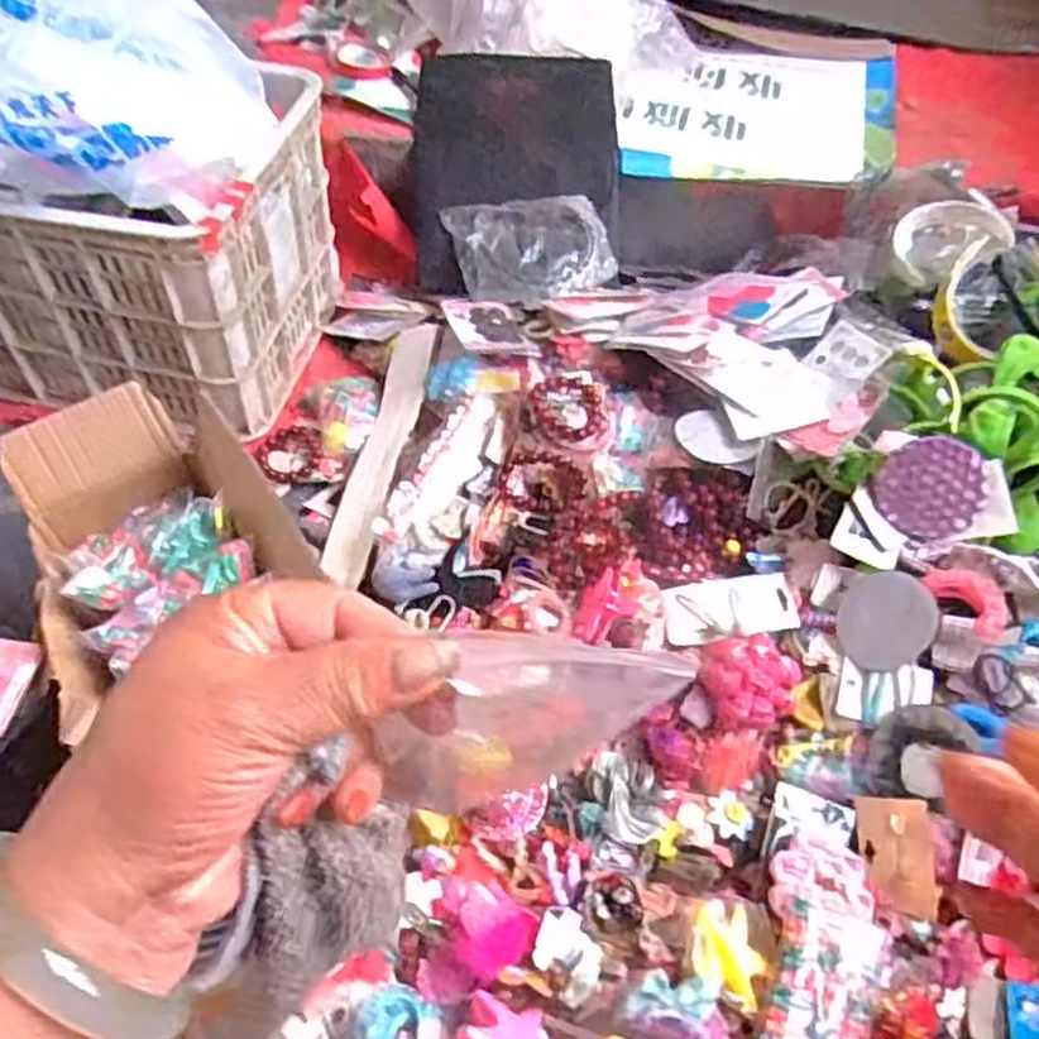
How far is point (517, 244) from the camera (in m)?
1.126
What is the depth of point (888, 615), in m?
0.824
